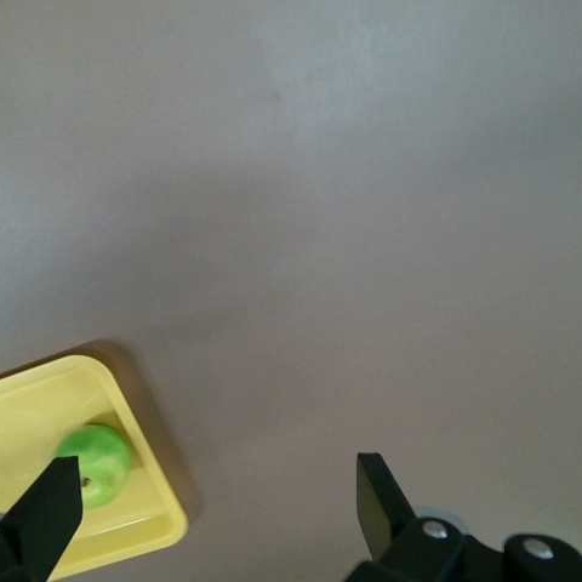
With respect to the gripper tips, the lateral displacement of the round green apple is 142 millimeters left.
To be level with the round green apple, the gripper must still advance 307 millimeters.
